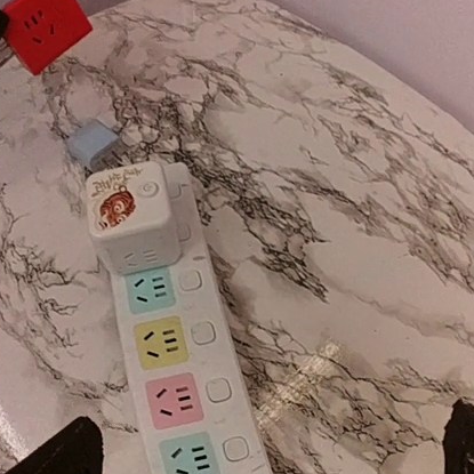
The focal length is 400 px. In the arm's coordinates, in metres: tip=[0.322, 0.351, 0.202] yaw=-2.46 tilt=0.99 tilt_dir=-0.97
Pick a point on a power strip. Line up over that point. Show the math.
Power strip: at (208, 458)
Spot straight below the gripper: (241, 450)
Offset right in the image ≈ -0.021 m
Offset up in the image ≈ -0.006 m
Image right, in the arm's axes = (cos(yaw), sin(yaw)) = (cos(-2.46), sin(-2.46)) = (-0.777, -0.630)
Image up, in the arm's axes = (-sin(yaw), cos(yaw)) = (0.630, -0.777)
Move = offset right · image right + offset up · image up = -0.021 · (-0.777, -0.630) + (-0.006) · (0.630, -0.777) = (0.013, 0.018) m
New position = tip + move = (0.322, 0.351) + (0.013, 0.018) = (0.335, 0.369) m
Length of the move = √(0.013² + 0.018²) = 0.022 m
Lined up to begin with (within 0.02 m)? 0.022 ≥ 0.02, so no
